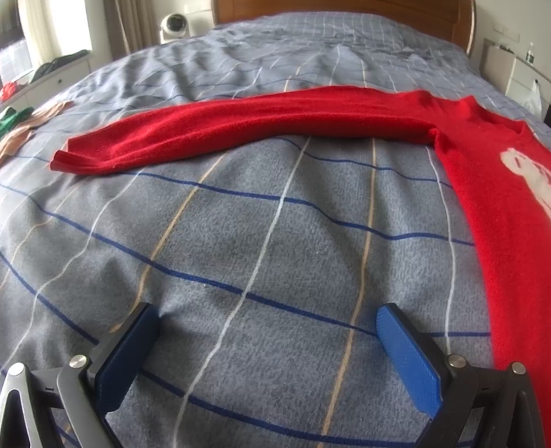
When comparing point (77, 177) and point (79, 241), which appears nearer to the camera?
point (79, 241)

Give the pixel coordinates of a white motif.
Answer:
[542,189]

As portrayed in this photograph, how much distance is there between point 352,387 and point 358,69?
45.6cm

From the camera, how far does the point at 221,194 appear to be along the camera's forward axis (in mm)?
136

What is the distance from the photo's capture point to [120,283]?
0.099 meters

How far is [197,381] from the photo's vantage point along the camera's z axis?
2.95 inches

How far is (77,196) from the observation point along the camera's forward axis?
0.461 feet

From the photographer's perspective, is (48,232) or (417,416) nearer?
(417,416)

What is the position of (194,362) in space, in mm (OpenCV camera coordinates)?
(-29, 49, 80)

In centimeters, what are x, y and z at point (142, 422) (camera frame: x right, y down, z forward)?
(-4.7, 7.1, 6.3)

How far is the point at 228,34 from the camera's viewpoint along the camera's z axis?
2.814 ft

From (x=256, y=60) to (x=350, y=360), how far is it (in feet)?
1.500

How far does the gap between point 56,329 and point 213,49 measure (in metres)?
0.656

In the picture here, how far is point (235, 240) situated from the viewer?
0.117 metres

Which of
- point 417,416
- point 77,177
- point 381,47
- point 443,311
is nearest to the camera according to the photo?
point 417,416

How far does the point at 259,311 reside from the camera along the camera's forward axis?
0.309ft

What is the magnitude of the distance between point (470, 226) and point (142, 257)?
0.590 feet

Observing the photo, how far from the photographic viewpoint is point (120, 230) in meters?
0.120
